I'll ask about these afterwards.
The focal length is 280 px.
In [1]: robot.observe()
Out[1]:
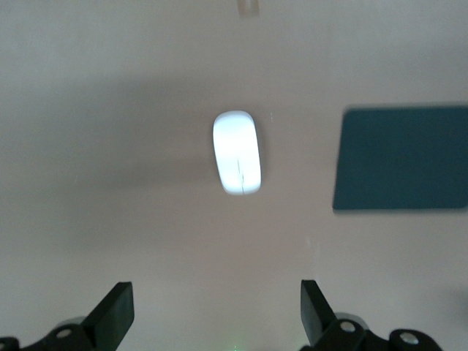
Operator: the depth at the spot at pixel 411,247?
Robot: The distance from the camera to the spot at pixel 411,247 is 0.459 m.
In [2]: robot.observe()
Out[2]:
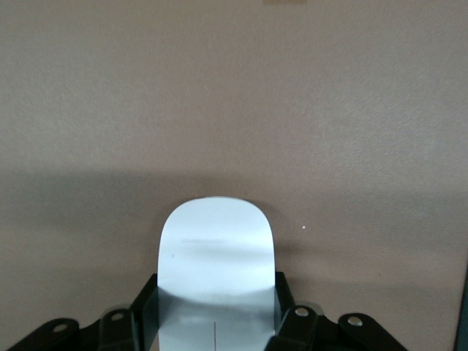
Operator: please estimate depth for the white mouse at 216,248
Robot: The depth at the white mouse at 216,248 is 0.141 m.
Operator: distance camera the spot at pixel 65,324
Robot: From where the picture was taken, the spot at pixel 65,324 is about 0.106 m away.
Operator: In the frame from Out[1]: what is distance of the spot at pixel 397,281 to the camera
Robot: Seen from the camera, the spot at pixel 397,281 lies at a depth of 0.494 m.
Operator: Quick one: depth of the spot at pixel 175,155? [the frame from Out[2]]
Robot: The range from the camera to the spot at pixel 175,155 is 0.156 m.
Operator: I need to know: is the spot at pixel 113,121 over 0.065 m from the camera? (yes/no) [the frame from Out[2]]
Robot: yes
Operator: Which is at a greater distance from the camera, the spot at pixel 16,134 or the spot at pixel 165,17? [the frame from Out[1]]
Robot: Between the spot at pixel 16,134 and the spot at pixel 165,17, the one lying at greater depth is the spot at pixel 16,134.
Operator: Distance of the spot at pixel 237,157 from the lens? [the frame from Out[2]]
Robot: The distance from the camera to the spot at pixel 237,157 is 0.156 m.
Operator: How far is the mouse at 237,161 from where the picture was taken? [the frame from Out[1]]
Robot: The mouse at 237,161 is at a depth of 0.399 m.
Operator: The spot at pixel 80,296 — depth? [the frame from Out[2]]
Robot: Relative to the camera, the spot at pixel 80,296 sits at a depth of 0.163 m.
